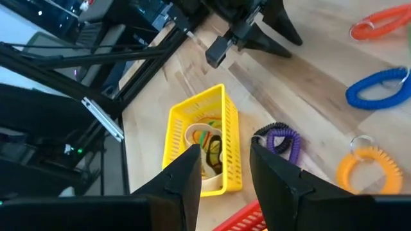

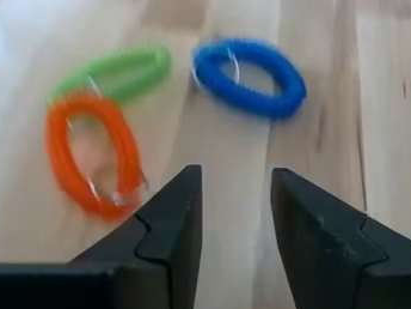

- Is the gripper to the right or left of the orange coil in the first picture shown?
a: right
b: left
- b
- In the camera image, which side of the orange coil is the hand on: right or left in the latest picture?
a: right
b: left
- a
